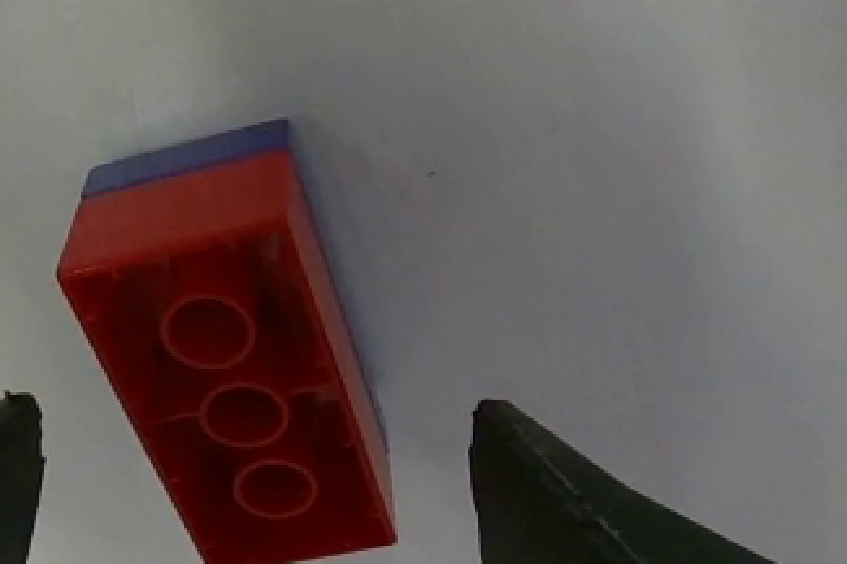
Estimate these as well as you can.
Q: What's the straight-line gap from fingertip to the tiny red lego located at <196, 282>?
A: 26 millimetres.
